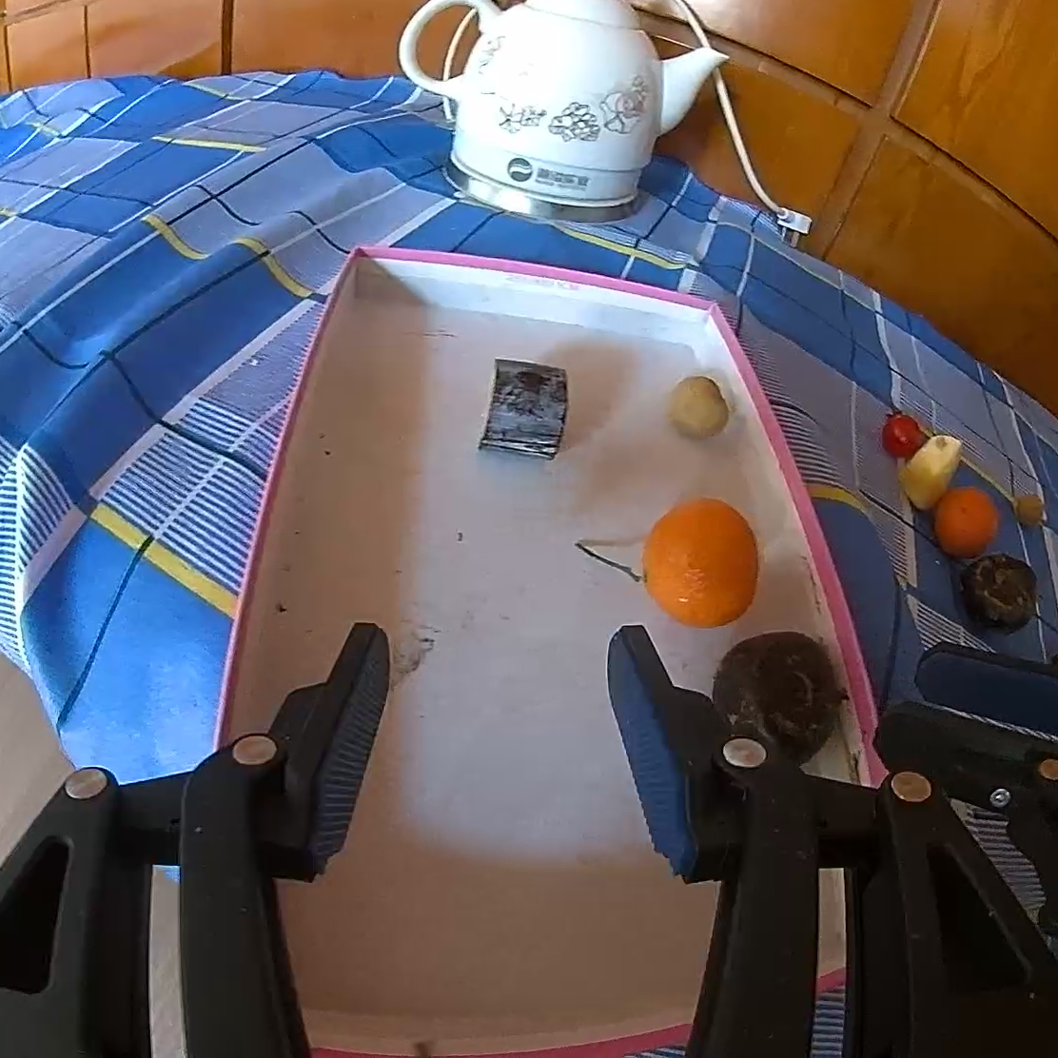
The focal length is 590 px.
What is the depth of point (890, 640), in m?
0.181
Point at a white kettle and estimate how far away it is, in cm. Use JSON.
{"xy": [566, 98], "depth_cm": 31.5}
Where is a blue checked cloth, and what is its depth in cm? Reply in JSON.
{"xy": [69, 317], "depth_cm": 23.2}
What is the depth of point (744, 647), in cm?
16.9
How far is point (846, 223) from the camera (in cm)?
45.6
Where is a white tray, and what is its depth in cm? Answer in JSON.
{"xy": [498, 905], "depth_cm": 12.6}
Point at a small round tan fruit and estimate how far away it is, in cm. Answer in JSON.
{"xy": [698, 411], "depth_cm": 24.0}
